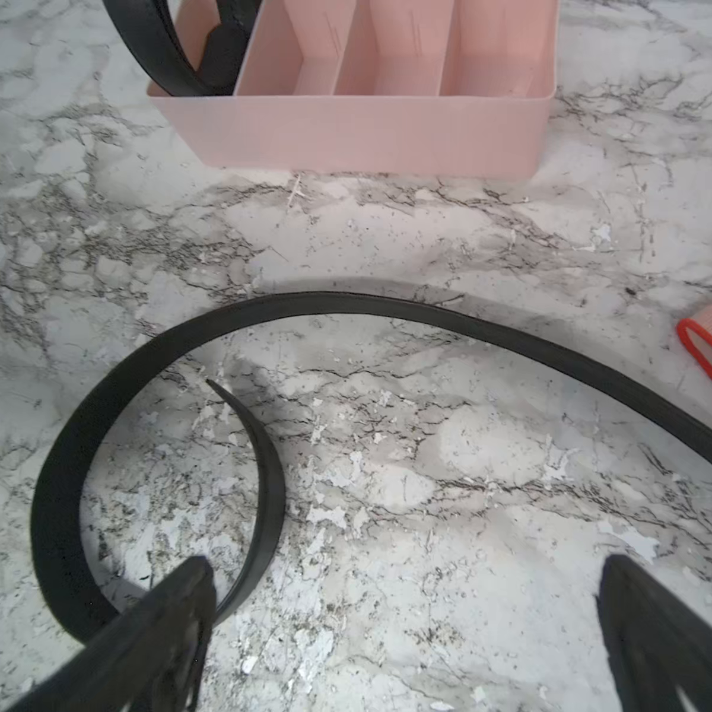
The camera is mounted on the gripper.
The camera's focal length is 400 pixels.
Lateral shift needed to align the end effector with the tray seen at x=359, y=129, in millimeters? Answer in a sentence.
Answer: Laterally, the tray seen at x=359, y=129 lies away from the gripper tips by 28 millimeters left.
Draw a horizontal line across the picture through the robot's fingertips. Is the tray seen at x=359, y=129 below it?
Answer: No.
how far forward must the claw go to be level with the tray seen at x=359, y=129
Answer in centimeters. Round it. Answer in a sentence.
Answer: Moving straight along its axis, the tool tip reaches the level of the tray seen at x=359, y=129 after 26 centimeters.
